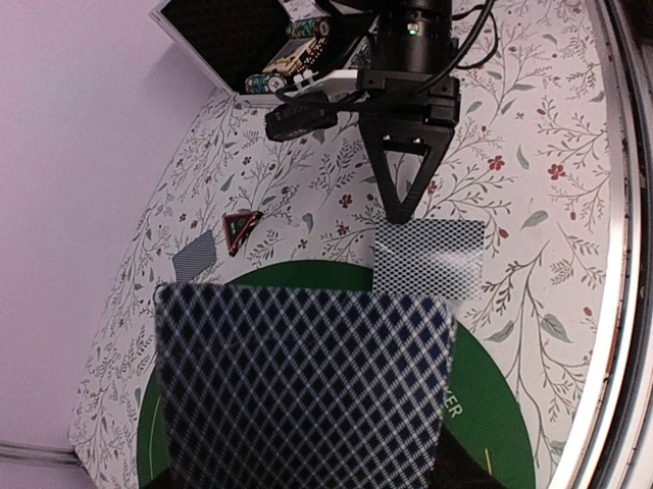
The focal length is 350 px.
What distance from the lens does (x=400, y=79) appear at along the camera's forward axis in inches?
7.61

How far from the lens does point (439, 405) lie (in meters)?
0.061

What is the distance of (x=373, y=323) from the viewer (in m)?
0.062

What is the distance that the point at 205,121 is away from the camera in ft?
2.074

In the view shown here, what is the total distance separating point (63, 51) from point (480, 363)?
0.721 metres

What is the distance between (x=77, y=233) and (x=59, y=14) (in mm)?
391

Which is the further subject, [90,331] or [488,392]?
[90,331]

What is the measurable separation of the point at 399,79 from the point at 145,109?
558 mm

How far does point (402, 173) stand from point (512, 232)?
0.136 meters

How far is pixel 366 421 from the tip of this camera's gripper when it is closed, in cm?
3.9

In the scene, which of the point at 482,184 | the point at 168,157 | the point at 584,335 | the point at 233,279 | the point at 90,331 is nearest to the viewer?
the point at 584,335

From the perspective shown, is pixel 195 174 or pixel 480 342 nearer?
pixel 480 342

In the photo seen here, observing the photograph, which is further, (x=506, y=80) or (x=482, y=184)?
(x=506, y=80)

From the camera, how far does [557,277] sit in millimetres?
247

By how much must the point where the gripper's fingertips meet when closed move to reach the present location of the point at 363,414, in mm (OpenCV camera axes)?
(7, -19, -34)

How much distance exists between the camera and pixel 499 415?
0.743 feet

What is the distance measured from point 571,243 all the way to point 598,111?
0.163 meters

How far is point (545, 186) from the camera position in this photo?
28.1 centimetres

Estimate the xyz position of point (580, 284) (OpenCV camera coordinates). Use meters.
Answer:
(0.214, 0.037, 0.235)

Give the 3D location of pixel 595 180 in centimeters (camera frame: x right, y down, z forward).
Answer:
(25.6, -5.6, 25.6)

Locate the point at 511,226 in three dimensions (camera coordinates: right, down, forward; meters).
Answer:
(0.171, -0.012, 0.285)

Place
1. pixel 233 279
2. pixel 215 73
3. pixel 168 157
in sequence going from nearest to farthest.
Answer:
pixel 233 279
pixel 215 73
pixel 168 157

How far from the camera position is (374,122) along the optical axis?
0.223m

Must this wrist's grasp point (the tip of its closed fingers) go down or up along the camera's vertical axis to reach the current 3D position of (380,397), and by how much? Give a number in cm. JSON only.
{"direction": "up", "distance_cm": 2.2}

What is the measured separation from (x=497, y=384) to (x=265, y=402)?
0.812 ft

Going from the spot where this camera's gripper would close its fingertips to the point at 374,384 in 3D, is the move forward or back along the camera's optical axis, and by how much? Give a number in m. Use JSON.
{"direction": "back", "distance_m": 0.033}

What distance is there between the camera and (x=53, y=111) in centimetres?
42.8
